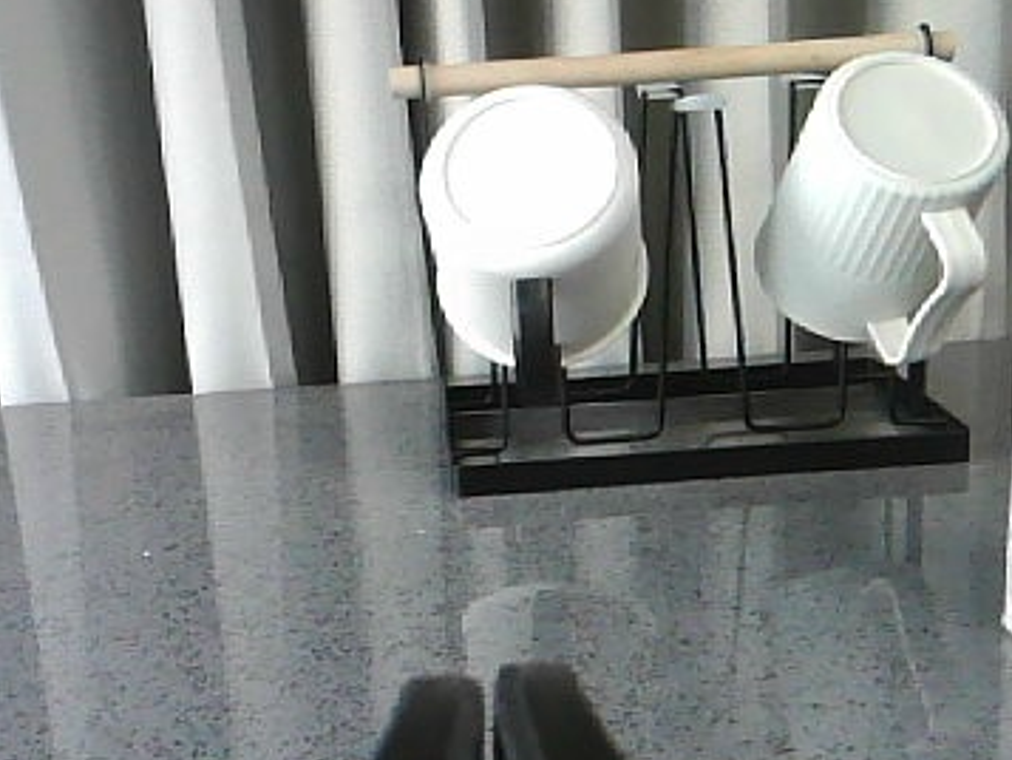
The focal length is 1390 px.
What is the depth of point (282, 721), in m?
0.42
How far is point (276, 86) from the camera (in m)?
0.76
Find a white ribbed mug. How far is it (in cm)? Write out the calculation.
Position in the image: (871, 250)
Edges: (837, 338), (950, 66)
Apparent size = √((950 - 837)² + (338 - 66)²) = 295 px
Physical size ≈ 11.8 cm
Depth = focal length × physical size / apparent size = 1390 × 11.8 / 295 = 55.6 cm
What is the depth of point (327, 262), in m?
0.79
